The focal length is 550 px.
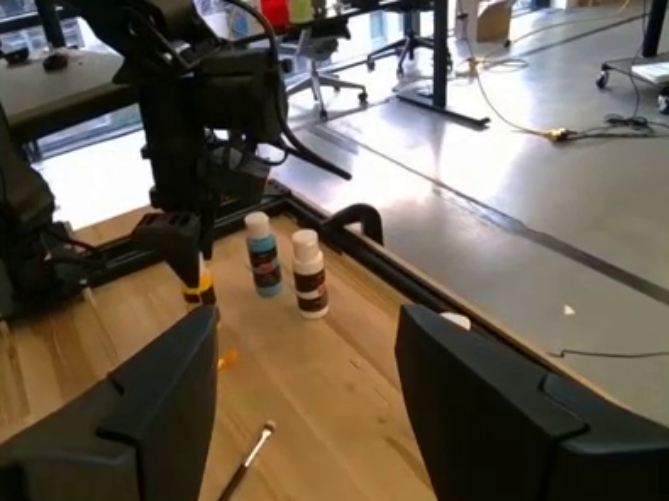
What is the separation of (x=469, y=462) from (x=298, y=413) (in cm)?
44.5

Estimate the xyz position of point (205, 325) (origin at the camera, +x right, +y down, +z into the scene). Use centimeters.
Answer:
(-2.2, 1.3, 9.1)

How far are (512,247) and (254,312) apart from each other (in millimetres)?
1761

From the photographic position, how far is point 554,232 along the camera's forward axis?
2.284 metres

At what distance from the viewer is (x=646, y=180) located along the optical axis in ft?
8.467

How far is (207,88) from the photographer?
44.0cm

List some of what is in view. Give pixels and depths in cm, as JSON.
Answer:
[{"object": "white-capped bottle", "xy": [307, 269], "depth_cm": 58.0}]

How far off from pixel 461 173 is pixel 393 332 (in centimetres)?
230.5

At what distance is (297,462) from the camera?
1.515ft

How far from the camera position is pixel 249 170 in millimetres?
494

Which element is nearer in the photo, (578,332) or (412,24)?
(578,332)

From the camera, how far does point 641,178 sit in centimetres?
260.0

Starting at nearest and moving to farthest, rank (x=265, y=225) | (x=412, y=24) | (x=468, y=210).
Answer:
(x=265, y=225)
(x=468, y=210)
(x=412, y=24)

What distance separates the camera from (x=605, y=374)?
5.420 feet

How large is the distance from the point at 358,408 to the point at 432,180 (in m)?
2.340

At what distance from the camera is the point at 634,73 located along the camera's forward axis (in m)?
3.295

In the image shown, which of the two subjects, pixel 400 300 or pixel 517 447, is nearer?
pixel 517 447

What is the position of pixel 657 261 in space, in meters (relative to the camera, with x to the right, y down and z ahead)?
(1.126, 0.035, 2.082)
